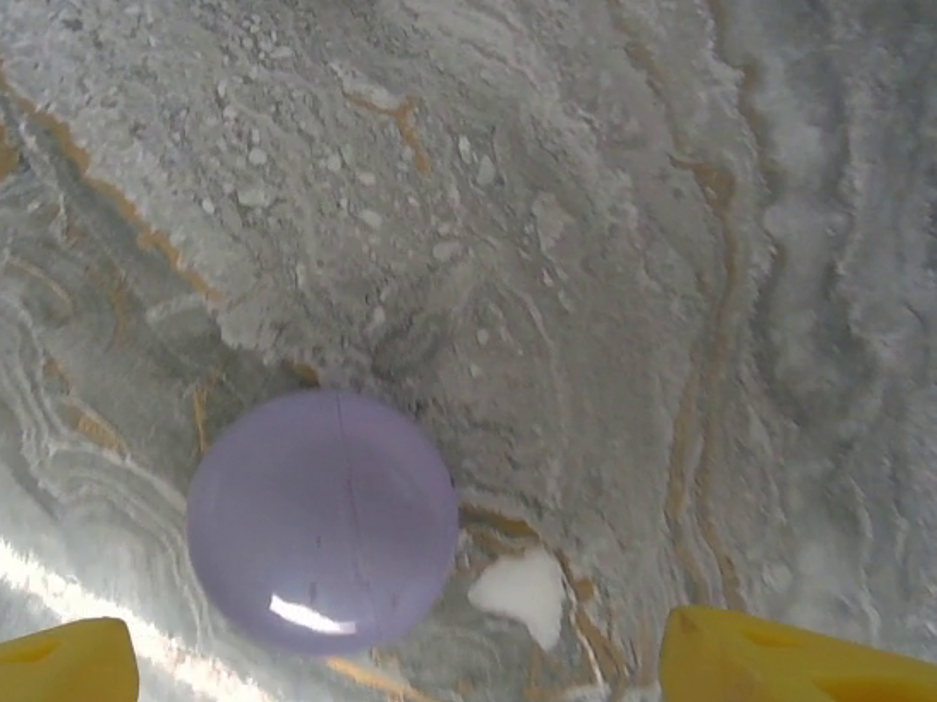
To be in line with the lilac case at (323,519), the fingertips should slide 12 millimetres left.
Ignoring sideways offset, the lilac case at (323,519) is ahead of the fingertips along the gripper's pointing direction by 25 millimetres.
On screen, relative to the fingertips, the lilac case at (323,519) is higher.
